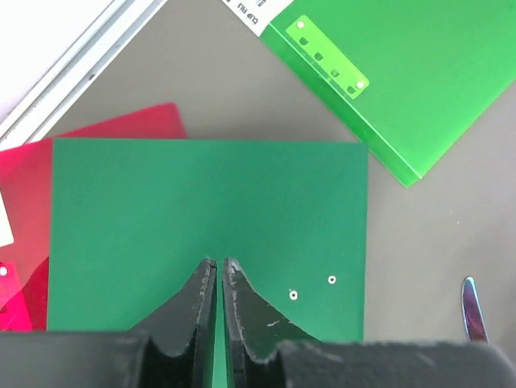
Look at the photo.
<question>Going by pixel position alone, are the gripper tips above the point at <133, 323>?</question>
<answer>yes</answer>
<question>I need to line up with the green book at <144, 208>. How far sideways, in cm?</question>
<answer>left 6.6</answer>
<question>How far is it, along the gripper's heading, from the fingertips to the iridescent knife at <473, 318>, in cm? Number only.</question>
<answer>9.8</answer>
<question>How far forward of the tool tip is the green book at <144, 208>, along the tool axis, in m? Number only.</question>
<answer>0.147</answer>
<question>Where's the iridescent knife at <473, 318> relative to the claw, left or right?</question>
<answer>right</answer>
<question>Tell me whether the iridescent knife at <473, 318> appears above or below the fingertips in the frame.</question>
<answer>below</answer>
